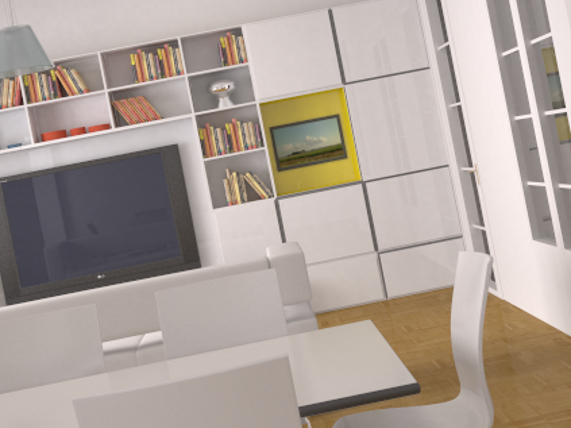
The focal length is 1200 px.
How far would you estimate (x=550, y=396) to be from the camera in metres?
5.65

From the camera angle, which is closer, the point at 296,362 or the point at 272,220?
the point at 296,362

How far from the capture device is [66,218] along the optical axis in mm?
10116

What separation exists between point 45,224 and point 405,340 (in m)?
3.65

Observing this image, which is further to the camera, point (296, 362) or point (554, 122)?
point (554, 122)

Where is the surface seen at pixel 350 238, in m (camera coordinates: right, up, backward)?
(0.54, -0.20, -9.97)

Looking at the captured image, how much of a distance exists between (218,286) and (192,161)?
561 centimetres

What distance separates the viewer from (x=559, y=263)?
6867 mm

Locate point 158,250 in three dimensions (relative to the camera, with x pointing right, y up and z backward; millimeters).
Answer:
(-1068, -304, -10150)

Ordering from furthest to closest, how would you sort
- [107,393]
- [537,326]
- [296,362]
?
[537,326] > [296,362] > [107,393]

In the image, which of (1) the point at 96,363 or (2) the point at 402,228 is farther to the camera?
(2) the point at 402,228

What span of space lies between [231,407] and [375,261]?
7430mm

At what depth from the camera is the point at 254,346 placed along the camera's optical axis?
4.16 meters

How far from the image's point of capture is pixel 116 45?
10235 millimetres

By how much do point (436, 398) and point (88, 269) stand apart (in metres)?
4.77

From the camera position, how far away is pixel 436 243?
10.00m

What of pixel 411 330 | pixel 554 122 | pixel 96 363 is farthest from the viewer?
pixel 411 330

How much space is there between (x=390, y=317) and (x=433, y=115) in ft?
6.28

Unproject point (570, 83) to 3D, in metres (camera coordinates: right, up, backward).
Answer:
(1.41, 0.65, -5.87)

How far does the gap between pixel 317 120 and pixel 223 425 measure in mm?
7708

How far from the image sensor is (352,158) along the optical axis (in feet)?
33.6

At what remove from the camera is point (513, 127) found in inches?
292

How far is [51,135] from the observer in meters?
9.93
